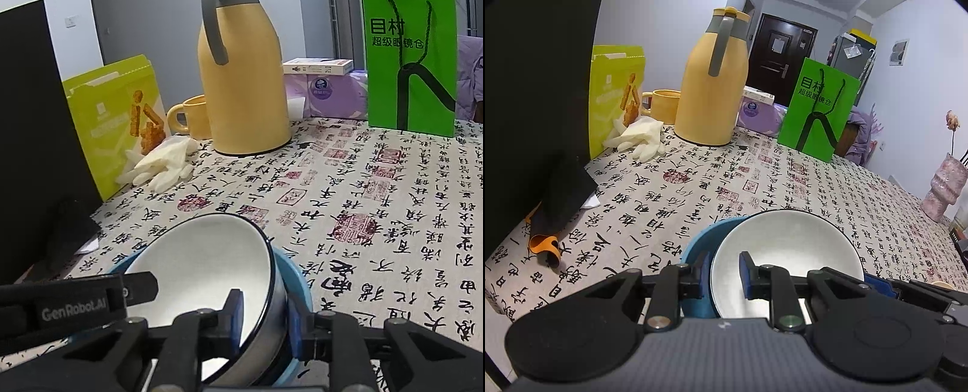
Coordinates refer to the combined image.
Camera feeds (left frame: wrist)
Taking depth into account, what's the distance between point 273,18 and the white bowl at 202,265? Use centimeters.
296.6 centimeters.

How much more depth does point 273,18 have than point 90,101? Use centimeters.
218.3 centimeters.

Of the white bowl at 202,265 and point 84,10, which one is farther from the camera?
Point 84,10.

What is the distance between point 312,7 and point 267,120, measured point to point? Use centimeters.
280.8 centimeters.

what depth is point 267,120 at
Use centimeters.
52.6 centimeters.

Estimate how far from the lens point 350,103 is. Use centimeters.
62.9 centimeters.

